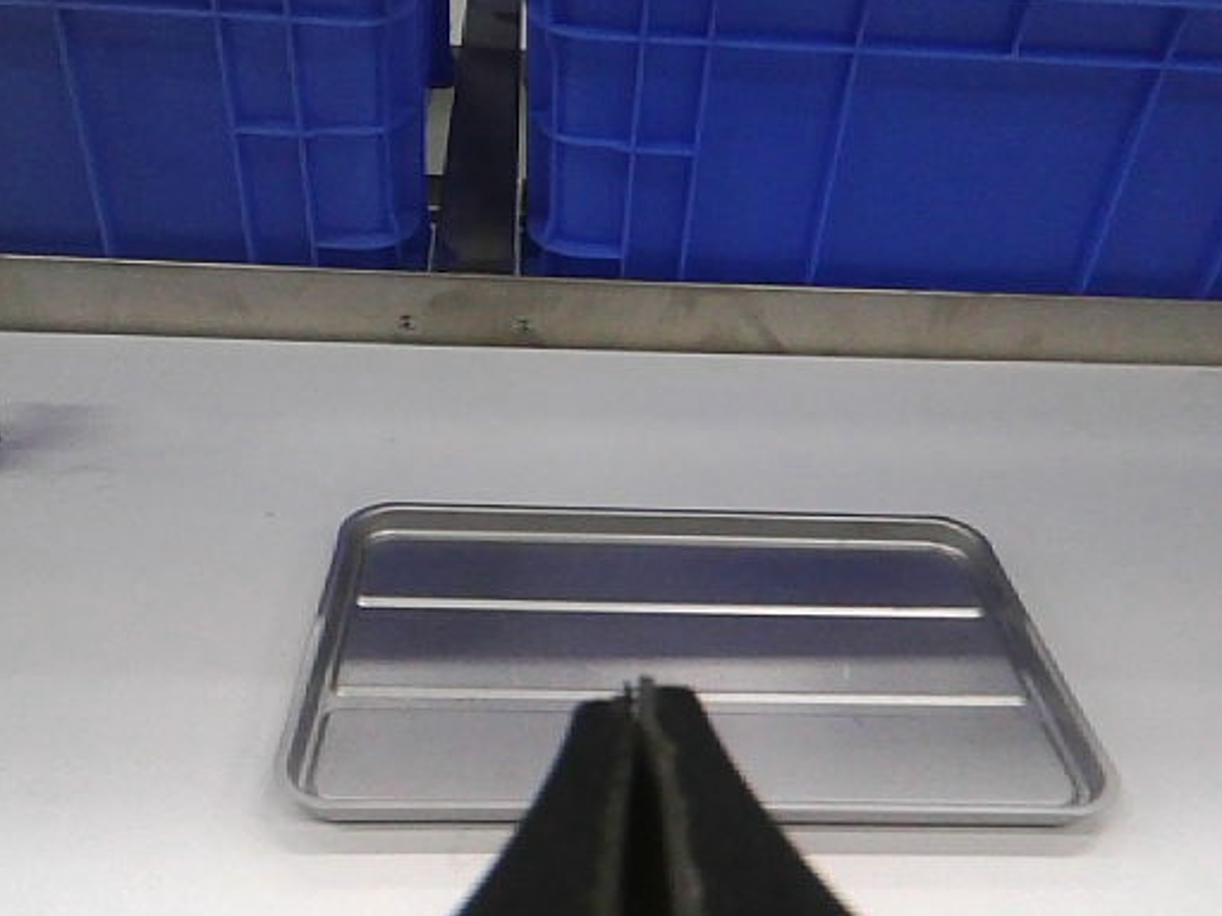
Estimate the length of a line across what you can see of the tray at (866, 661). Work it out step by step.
Real size: about 23.9 cm
Edges: (307, 663), (1053, 667)
Apparent size = sqrt((1053 - 307)^2 + (667 - 663)^2) = 746 px
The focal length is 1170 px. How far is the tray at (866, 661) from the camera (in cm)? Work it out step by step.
Distance from the camera = focal length * real size / apparent size = 1170 * 23.9 / 746 = 37.5 cm
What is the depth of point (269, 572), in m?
0.415
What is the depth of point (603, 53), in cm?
50.6
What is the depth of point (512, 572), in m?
0.418
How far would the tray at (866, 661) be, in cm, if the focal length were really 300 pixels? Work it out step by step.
Distance from the camera = focal length * real size / apparent size = 300 * 23.9 / 746 = 9.6 cm
